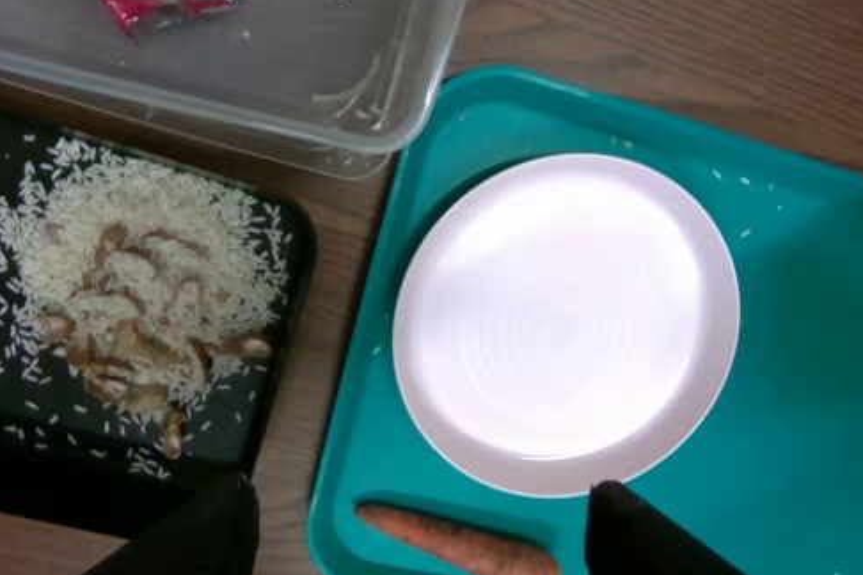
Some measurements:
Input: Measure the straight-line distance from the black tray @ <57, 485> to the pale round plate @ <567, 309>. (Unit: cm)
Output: Just about 29.2 cm.
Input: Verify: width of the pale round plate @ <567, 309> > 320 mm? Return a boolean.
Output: False
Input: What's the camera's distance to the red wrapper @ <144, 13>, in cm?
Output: 22.0 cm or so.
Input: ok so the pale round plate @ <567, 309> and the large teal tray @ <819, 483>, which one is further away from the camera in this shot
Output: That would be the large teal tray.
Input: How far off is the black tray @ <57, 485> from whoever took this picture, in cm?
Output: It's roughly 31.0 cm from the lens.
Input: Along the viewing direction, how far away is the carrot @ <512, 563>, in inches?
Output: I'd estimate 12.9 in.
